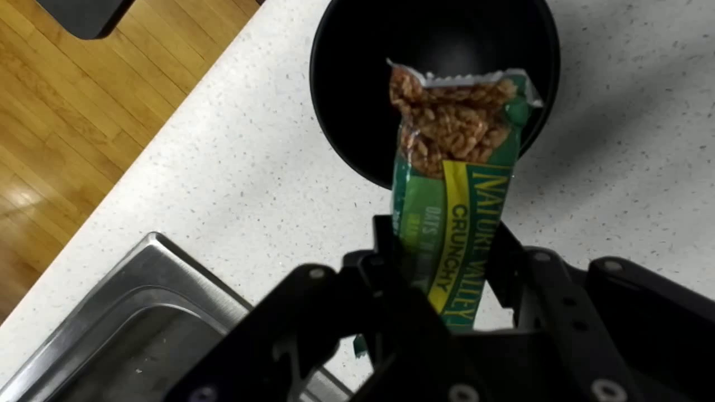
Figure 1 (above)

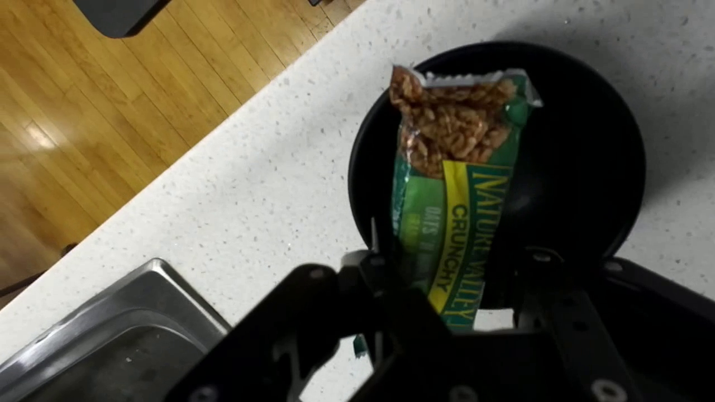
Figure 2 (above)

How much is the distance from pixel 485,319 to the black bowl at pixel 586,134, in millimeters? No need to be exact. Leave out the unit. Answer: 144
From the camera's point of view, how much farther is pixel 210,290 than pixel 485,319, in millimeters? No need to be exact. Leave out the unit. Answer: 41
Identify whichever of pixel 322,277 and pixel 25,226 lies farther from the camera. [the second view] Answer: pixel 25,226
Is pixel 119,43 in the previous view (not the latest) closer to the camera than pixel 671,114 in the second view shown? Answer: no
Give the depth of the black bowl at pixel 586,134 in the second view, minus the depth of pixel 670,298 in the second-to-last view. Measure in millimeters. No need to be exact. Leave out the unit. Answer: 69
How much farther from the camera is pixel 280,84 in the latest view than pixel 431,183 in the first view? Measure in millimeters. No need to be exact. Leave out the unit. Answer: 102
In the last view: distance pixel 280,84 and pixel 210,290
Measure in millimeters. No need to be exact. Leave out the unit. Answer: 169
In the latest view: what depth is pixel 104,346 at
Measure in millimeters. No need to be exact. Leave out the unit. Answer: 362
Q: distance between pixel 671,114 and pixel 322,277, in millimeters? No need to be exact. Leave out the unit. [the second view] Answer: 200
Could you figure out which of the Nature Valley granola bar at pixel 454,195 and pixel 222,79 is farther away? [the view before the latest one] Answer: pixel 222,79
